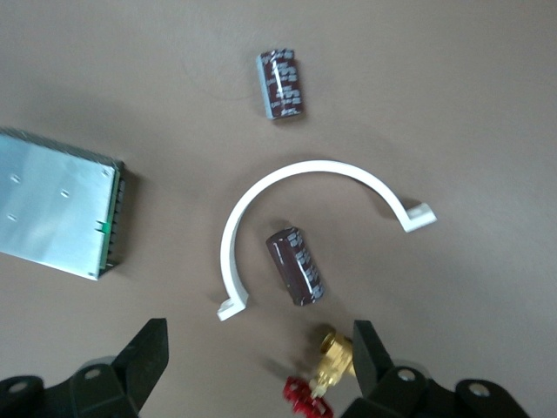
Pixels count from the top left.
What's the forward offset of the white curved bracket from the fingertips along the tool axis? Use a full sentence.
To be level with the white curved bracket, the gripper must still advance 4.1 in.
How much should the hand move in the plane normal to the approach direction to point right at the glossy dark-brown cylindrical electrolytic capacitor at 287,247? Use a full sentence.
The in-plane displacement from the gripper axis to the glossy dark-brown cylindrical electrolytic capacitor at 287,247 amounts to 0.6 in to the right and 1.0 in up.
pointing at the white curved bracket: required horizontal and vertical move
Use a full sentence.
Lining the jaws up with the white curved bracket requires a translation of 4.5 in to the right and 1.9 in up.
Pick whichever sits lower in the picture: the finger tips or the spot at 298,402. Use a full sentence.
The spot at 298,402 is lower in the picture.
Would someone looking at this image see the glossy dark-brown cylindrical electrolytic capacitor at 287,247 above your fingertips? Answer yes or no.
Yes.
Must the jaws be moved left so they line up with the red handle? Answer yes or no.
No.
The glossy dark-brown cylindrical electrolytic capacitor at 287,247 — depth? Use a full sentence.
The camera is separated from the glossy dark-brown cylindrical electrolytic capacitor at 287,247 by 10.7 in.
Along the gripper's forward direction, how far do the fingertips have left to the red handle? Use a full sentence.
Along the gripper's pointing direction, the red handle lies ahead of the fingertips by 4.9 in.
